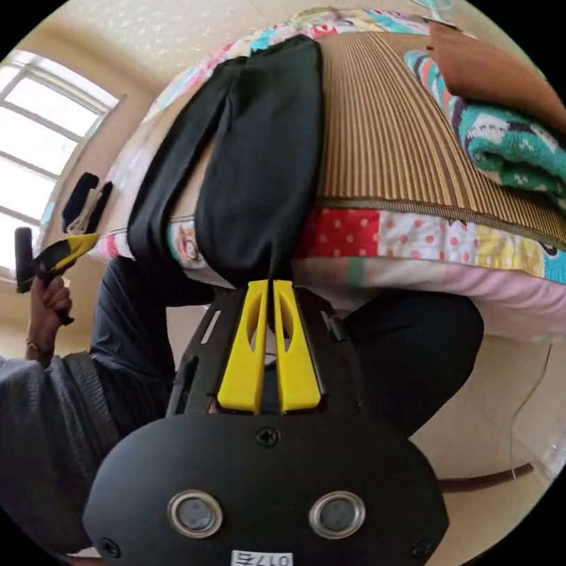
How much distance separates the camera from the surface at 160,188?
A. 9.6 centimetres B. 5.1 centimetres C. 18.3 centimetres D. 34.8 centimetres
D.

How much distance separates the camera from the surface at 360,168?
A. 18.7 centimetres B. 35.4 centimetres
A.

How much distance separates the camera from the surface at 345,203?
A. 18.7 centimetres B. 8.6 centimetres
A.

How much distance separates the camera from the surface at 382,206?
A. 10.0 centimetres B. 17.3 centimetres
B.

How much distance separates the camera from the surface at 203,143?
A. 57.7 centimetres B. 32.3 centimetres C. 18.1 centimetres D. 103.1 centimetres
B.

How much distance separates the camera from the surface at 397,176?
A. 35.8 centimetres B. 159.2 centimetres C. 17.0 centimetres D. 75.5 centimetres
C.

